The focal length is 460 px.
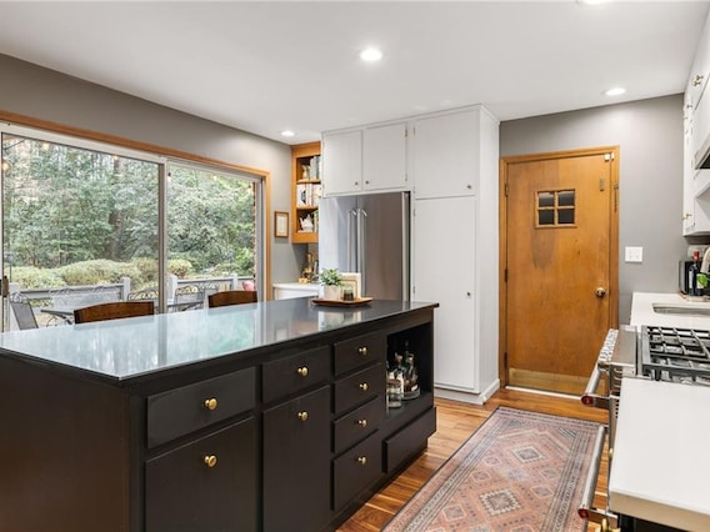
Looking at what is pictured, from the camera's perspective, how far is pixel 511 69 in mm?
2977

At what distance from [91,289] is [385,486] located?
2466 mm

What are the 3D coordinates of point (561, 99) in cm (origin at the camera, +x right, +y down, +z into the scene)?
(158, -128, 355)

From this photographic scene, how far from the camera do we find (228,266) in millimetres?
4402

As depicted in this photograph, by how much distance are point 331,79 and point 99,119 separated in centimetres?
168

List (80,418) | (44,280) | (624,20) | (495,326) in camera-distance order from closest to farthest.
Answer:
(80,418), (624,20), (44,280), (495,326)

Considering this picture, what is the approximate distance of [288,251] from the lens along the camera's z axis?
5.00 meters

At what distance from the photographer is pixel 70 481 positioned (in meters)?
1.19

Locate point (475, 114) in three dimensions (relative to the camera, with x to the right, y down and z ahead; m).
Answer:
(0.96, -1.22, 3.69)

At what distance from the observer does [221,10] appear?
2.23 meters

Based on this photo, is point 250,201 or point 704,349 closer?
point 704,349

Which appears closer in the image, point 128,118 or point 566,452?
point 566,452

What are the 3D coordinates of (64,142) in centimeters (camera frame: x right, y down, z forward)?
(-198, -84, 305)

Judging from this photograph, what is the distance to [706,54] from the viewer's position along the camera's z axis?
226 centimetres

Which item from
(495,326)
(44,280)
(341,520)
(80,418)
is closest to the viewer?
(80,418)

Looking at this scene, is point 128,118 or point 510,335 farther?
point 510,335

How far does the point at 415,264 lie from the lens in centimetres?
401

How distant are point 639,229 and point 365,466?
2915mm

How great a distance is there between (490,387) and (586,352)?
0.83m

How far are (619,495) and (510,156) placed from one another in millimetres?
3884

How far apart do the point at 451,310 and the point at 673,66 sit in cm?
221

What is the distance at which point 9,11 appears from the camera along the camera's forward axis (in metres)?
2.20

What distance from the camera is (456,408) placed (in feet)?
11.9
